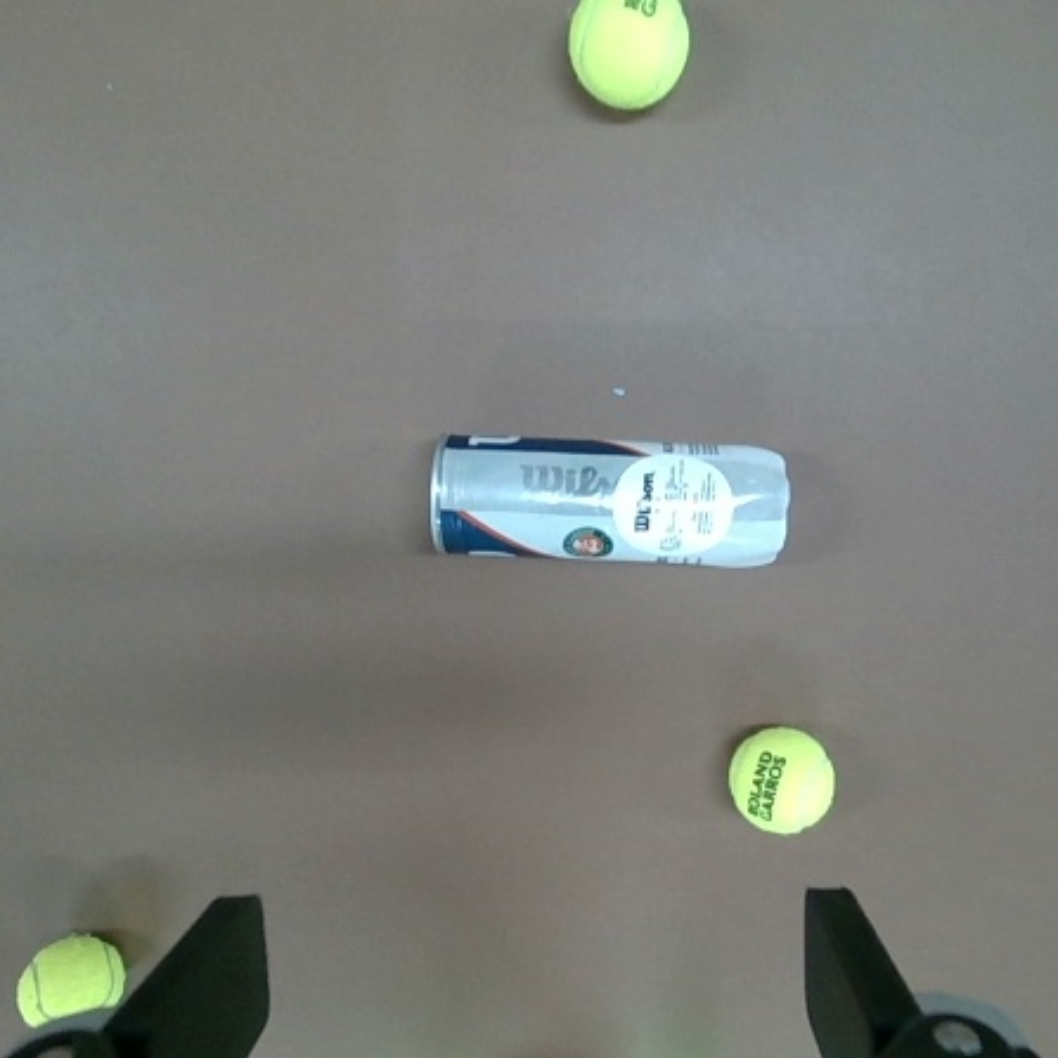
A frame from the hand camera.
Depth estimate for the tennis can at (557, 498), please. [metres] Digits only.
0.534
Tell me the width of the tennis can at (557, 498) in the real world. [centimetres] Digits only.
7.0
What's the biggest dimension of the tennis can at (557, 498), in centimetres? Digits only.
20.8
